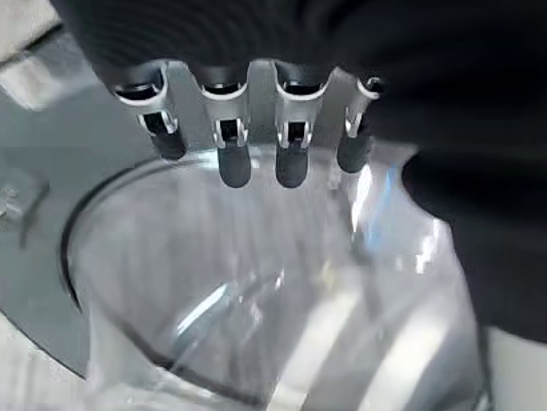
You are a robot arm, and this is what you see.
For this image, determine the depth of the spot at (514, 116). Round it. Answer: About 6 cm.
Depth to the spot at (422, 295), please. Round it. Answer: About 24 cm.
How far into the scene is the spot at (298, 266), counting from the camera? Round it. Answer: About 24 cm.
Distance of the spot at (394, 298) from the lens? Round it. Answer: About 24 cm.
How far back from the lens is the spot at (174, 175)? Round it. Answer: About 21 cm.
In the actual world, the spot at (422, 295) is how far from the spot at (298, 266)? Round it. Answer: About 7 cm.
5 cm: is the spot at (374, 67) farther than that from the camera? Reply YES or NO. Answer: YES.
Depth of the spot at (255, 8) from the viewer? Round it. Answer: About 7 cm.
